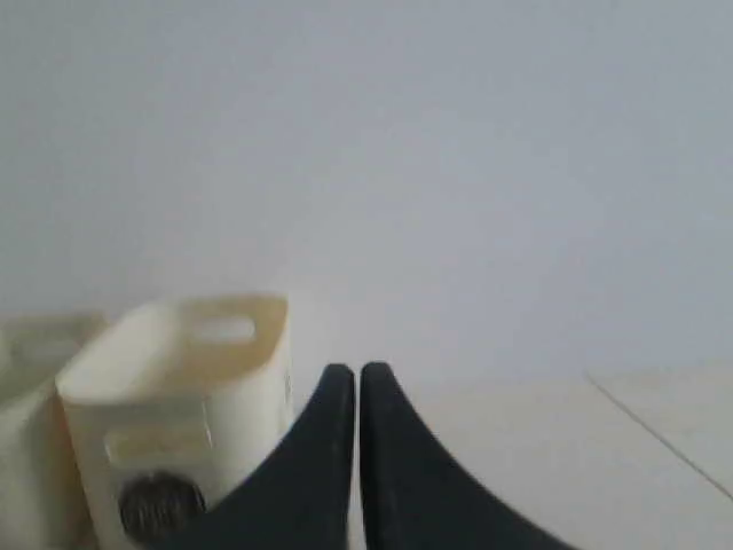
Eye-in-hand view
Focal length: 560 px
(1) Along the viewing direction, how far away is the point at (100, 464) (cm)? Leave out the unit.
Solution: 45.2
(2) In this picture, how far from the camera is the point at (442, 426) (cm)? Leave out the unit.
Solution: 60.1
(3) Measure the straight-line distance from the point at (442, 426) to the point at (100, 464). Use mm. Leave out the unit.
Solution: 329
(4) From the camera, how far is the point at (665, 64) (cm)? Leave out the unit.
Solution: 65.1
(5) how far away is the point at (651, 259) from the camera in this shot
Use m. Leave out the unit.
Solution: 0.707
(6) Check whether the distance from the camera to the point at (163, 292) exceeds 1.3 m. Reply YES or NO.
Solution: NO
